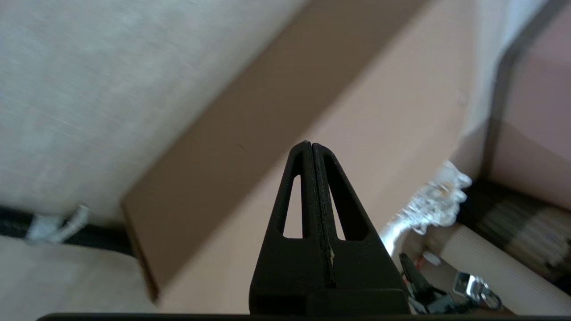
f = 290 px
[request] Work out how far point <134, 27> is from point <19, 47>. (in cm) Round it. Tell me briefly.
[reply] Straight line: 7 centimetres.
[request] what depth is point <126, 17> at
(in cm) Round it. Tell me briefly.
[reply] About 20 centimetres.
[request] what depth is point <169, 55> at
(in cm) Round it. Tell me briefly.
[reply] About 21 centimetres from the camera.
